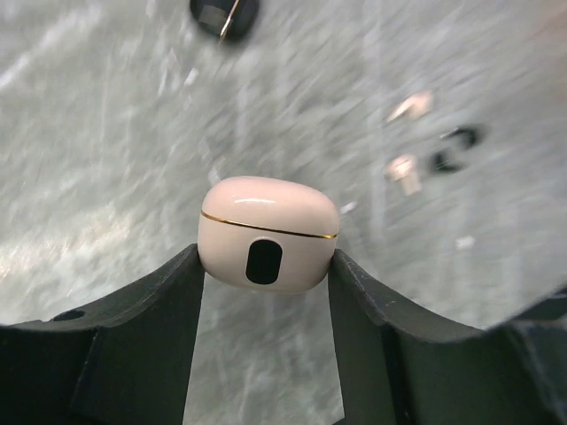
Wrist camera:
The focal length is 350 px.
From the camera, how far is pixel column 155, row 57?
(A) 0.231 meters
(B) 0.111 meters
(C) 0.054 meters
A

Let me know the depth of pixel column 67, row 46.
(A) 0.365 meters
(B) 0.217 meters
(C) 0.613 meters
B

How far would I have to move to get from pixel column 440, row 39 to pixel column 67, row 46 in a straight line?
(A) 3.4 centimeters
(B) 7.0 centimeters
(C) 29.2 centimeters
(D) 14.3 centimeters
C

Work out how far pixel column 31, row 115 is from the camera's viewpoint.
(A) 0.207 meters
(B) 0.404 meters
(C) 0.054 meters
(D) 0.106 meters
A

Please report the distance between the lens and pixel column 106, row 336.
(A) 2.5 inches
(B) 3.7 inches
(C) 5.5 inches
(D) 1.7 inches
A

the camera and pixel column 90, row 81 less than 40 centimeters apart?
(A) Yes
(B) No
A

